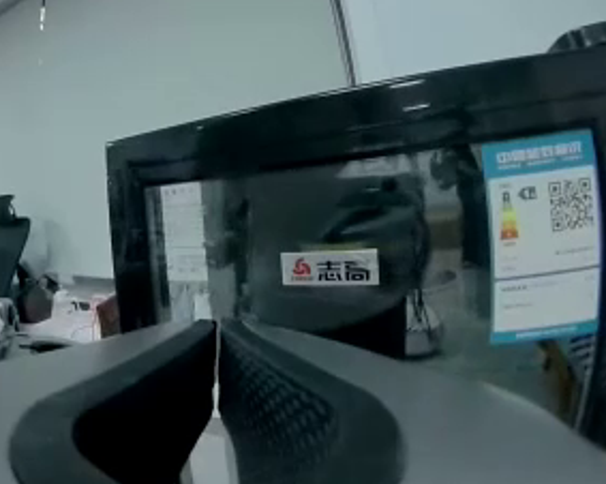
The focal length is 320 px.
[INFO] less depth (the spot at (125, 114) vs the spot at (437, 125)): The spot at (437, 125).
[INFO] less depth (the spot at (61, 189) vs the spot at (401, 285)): The spot at (401, 285).
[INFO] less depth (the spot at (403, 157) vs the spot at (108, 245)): The spot at (403, 157).
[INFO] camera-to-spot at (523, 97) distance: 16.5 cm.
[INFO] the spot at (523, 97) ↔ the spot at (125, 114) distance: 163.5 cm.
